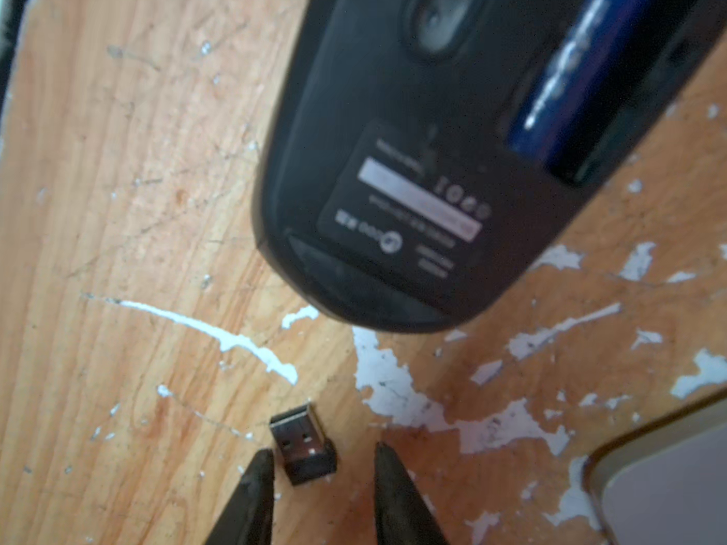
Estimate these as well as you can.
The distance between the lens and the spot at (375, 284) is 2.6 in.
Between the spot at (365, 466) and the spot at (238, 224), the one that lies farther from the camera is the spot at (365, 466).
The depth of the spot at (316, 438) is 3.8 in.
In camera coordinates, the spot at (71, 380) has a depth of 3.5 in.
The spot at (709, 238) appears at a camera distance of 3.7 in.
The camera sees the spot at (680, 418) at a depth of 4.2 in.
